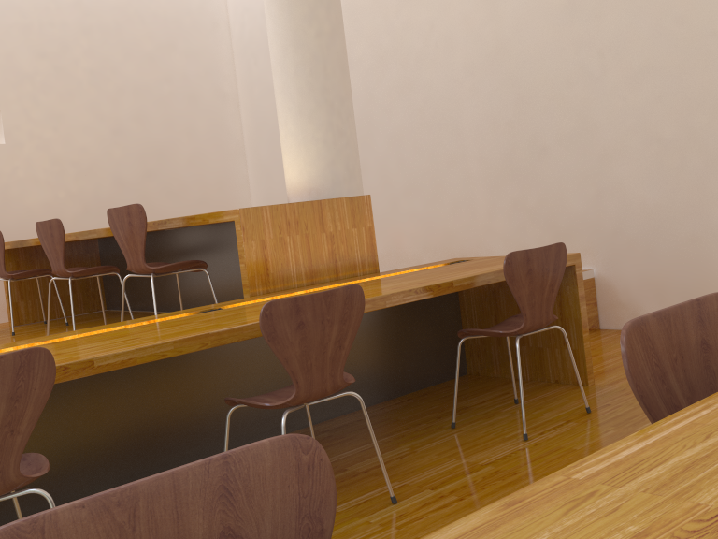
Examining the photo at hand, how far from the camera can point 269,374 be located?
139 inches

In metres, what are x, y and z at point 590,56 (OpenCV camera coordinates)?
(1.40, -1.29, 4.99)

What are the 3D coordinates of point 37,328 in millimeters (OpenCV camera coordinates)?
(-2173, 401, 5587)

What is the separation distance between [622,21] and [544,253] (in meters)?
2.28

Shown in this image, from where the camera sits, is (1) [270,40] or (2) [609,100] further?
(2) [609,100]

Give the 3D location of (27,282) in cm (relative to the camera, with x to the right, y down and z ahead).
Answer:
(-241, 9, 600)

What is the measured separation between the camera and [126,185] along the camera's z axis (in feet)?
23.2

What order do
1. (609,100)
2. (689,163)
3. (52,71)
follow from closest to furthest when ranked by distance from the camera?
1. (689,163)
2. (609,100)
3. (52,71)

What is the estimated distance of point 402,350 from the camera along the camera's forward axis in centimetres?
404

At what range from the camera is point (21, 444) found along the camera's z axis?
1.89 meters

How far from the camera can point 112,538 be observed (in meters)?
0.75

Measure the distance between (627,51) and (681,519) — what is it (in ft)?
14.7

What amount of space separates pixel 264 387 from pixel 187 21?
499cm

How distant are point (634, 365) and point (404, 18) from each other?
17.1 ft

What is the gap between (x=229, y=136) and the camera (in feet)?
25.5

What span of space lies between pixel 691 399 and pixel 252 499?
86 cm

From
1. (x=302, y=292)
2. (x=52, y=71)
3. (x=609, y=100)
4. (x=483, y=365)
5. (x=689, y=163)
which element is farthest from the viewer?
(x=52, y=71)

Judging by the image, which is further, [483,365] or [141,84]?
[141,84]

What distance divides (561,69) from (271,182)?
3251mm

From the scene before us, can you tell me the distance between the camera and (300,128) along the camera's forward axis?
442cm

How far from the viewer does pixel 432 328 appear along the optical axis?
418 centimetres

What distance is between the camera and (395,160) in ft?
20.9

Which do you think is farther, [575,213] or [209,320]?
[575,213]
